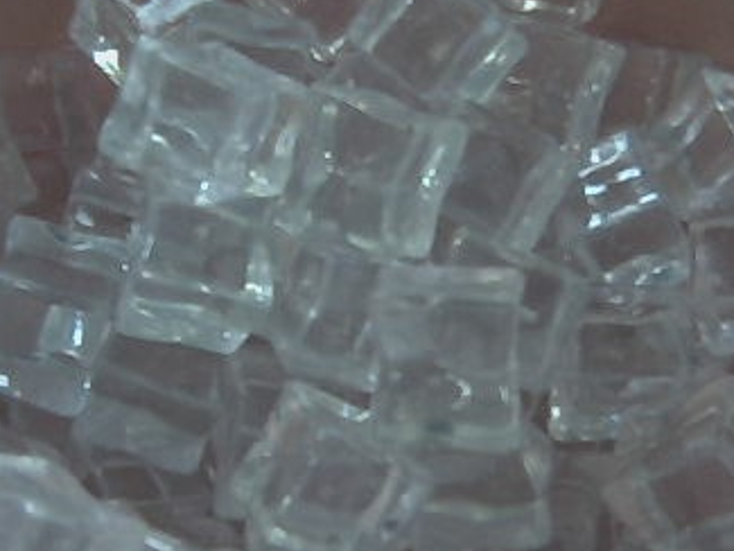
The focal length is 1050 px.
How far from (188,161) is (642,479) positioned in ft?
0.297

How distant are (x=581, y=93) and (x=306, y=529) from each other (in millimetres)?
101

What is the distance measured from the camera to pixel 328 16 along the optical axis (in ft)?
0.662

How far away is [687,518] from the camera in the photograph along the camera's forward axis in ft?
0.551

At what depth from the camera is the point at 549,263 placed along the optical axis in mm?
186

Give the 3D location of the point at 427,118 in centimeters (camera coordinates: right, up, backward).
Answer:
(1.0, 2.6, -17.3)

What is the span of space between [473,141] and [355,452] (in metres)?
0.058

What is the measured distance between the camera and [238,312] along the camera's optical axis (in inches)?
6.85

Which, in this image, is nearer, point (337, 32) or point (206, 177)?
point (206, 177)

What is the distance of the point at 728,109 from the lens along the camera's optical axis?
0.192m

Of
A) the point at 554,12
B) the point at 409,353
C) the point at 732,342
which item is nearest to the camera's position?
the point at 409,353

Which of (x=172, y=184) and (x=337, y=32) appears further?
(x=337, y=32)

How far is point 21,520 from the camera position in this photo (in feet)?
0.425

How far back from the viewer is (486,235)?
0.180m

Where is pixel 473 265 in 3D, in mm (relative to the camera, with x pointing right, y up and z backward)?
(18, 2, -178)

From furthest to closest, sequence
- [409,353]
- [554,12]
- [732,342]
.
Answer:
[554,12], [732,342], [409,353]

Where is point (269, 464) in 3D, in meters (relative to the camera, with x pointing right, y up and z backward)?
(-0.015, -0.029, -0.160)

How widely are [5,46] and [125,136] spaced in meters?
0.061

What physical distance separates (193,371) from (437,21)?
0.077 m

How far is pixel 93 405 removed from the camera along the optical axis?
174 mm

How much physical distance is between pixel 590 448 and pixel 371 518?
4.7 centimetres

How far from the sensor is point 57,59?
0.694ft

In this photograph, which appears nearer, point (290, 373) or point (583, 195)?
point (290, 373)
